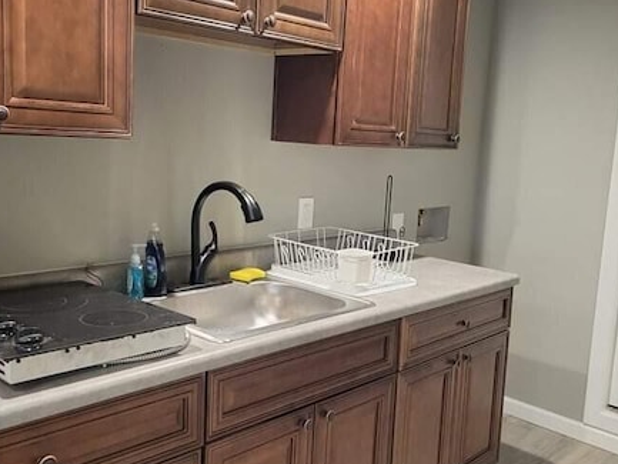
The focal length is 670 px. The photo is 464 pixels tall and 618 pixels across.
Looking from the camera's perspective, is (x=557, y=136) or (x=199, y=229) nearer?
(x=199, y=229)

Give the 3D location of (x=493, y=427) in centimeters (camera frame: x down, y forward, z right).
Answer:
(77, 265, 73)

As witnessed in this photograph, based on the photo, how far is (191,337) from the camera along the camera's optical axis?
163 centimetres

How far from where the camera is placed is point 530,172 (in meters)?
3.30

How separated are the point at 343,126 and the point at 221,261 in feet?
2.00

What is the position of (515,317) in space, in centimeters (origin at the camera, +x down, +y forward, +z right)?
(44, 344, 107)

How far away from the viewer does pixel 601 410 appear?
3.18 metres

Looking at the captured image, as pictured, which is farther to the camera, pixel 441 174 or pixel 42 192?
pixel 441 174

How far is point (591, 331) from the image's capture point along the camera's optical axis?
125 inches

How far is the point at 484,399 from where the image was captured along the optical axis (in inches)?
101

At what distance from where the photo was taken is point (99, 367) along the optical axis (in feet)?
4.58

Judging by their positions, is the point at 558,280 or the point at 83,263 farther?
the point at 558,280

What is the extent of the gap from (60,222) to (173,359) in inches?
24.7

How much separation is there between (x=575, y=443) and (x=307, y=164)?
6.30 feet

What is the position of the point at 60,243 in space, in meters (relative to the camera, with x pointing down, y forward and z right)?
(0.03, 1.88, -0.69)

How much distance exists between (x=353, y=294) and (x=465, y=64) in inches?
64.3

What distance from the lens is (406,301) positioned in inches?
82.1

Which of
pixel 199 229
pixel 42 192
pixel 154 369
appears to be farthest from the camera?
pixel 199 229

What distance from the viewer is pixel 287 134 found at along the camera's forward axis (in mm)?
2341

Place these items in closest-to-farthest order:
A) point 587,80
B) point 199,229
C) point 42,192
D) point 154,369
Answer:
point 154,369 < point 42,192 < point 199,229 < point 587,80

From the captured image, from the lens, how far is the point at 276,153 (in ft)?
7.97

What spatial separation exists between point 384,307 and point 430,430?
570 mm

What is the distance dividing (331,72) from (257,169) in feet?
1.45
